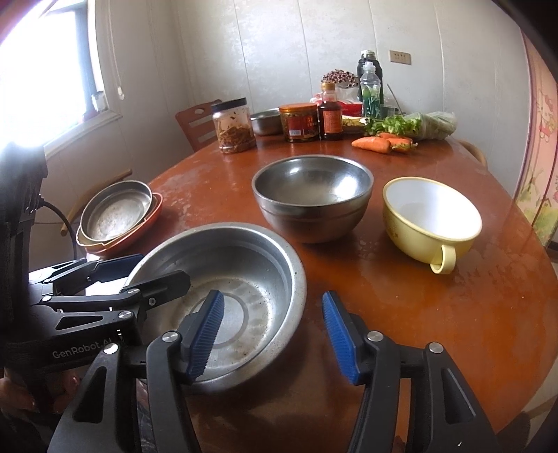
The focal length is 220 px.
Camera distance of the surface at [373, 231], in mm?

217

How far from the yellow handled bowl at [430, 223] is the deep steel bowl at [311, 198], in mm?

145

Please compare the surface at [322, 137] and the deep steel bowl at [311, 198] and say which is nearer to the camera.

deep steel bowl at [311, 198]

